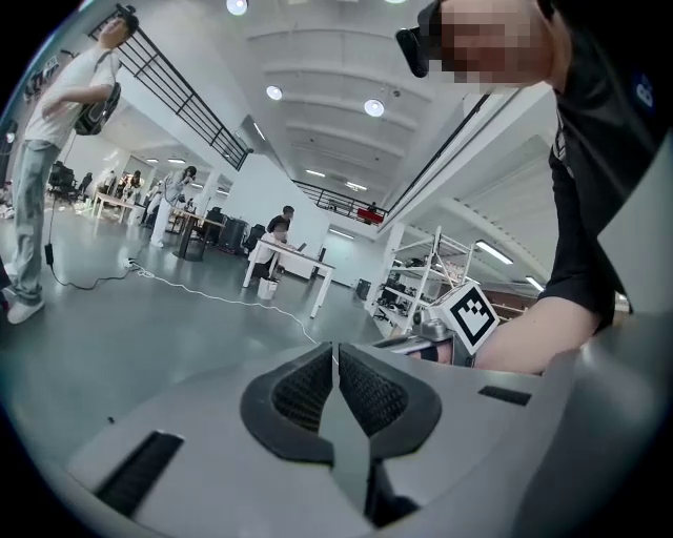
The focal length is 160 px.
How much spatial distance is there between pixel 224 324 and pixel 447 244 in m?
2.60

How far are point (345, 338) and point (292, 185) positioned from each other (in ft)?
15.79

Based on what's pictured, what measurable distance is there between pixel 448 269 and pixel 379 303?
1628mm

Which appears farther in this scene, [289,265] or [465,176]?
[289,265]

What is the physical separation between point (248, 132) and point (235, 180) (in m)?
3.19

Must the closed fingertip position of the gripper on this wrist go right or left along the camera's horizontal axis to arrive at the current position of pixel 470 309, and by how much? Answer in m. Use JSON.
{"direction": "right", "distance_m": 0.147}

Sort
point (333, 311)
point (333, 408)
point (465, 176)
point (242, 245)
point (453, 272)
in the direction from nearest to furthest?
point (333, 408) < point (465, 176) < point (453, 272) < point (333, 311) < point (242, 245)

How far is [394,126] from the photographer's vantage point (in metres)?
4.13

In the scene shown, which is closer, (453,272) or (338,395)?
(338,395)

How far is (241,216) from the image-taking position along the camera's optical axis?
15.088 feet

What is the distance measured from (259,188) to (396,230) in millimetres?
4516

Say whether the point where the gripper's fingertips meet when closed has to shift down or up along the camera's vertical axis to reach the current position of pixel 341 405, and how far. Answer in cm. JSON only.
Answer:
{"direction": "down", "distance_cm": 78.4}

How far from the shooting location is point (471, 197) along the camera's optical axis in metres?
2.04

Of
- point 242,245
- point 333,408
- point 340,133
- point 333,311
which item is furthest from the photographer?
point 340,133

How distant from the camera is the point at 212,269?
2250 mm

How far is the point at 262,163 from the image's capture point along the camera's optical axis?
4735 mm

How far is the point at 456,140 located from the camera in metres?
1.36

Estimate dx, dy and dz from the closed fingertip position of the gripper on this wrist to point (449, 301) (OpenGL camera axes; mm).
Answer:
(122, 14, -50)

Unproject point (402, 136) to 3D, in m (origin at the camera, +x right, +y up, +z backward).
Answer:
(2.278, 4.567, -4.377)

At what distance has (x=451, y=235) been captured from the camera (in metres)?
3.76

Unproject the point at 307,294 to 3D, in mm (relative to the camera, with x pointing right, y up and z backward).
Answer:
(-601, -576, -3219)

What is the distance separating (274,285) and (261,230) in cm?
317.5

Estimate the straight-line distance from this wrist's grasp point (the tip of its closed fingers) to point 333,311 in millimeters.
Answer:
2746

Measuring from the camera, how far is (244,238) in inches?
174.56

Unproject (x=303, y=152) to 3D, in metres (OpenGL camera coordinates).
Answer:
(-1.747, 5.999, -7.209)

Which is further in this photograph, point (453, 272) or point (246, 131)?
point (246, 131)

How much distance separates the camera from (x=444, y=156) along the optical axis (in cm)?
168.1
